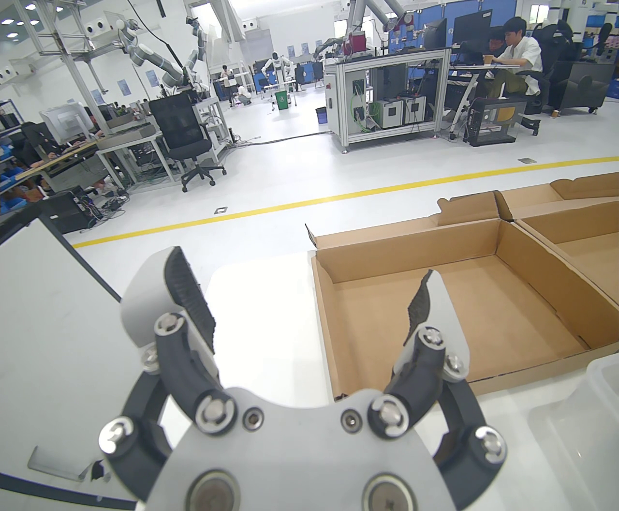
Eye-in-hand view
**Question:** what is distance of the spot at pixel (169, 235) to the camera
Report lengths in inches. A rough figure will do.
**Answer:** The depth of the spot at pixel (169, 235) is 84 inches.

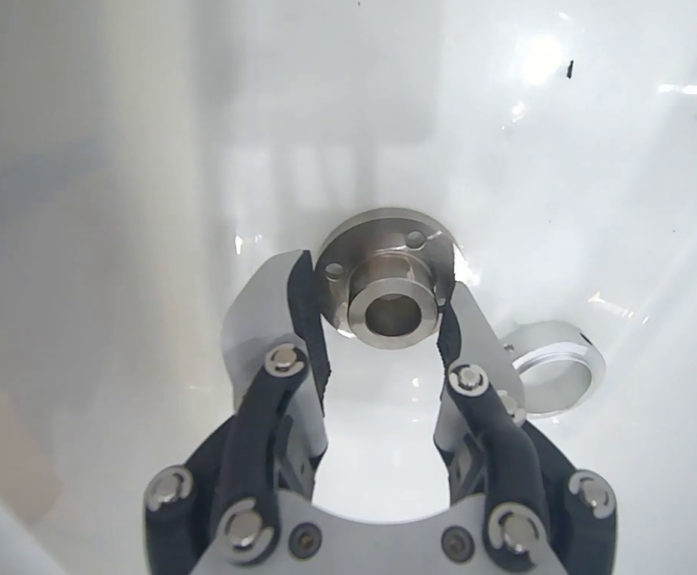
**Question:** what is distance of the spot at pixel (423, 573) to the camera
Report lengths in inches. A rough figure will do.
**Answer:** The depth of the spot at pixel (423, 573) is 2 inches.

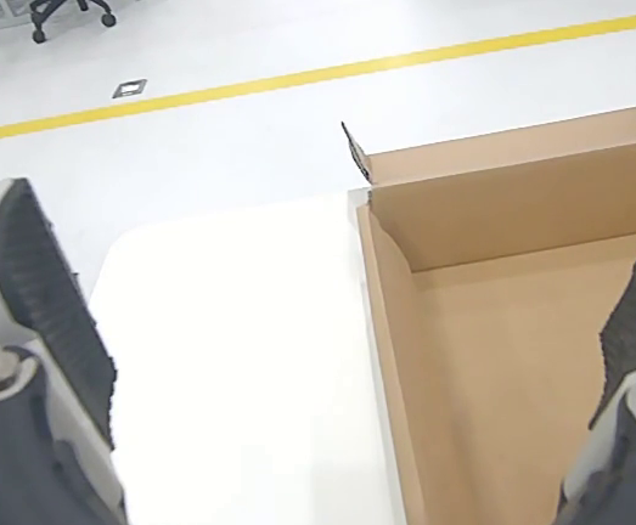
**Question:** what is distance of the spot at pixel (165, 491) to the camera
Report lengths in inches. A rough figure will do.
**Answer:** The depth of the spot at pixel (165, 491) is 13 inches.

